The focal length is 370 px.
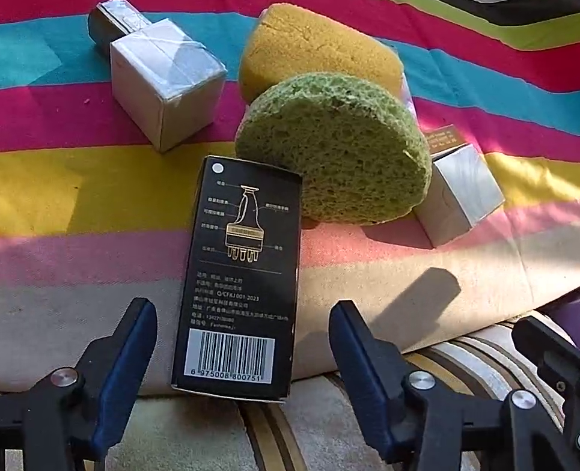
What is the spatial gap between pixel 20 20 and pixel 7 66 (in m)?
0.04

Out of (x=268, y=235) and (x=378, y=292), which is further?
(x=378, y=292)

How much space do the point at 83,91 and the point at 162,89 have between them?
0.07m

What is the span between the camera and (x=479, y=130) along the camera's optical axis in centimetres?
26.0

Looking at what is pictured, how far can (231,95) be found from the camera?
0.19 metres

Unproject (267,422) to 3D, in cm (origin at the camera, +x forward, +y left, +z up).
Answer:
(12.8, 0.6, -7.1)

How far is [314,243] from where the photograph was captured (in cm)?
17.6

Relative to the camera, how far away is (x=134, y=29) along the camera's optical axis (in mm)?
150

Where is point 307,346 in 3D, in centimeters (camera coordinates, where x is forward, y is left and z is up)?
(15.9, -0.8, -4.9)

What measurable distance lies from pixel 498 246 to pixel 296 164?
0.17 meters

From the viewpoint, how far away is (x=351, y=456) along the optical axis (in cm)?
11.4

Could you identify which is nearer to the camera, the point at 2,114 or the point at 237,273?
the point at 237,273

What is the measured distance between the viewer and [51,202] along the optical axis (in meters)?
0.14

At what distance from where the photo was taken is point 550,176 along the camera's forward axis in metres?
0.29

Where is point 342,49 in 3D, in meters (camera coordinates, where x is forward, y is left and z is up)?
(0.138, -0.024, 0.076)

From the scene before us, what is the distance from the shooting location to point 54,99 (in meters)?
0.15

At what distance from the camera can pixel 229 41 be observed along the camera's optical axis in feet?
0.67

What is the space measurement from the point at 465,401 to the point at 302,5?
27.2 centimetres

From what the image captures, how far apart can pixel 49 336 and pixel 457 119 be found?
0.29 m

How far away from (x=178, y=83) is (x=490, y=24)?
0.45 metres

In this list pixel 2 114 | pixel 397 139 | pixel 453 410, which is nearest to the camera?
pixel 453 410

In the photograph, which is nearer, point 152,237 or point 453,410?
point 453,410

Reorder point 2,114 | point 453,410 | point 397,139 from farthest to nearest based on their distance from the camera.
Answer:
point 2,114, point 397,139, point 453,410
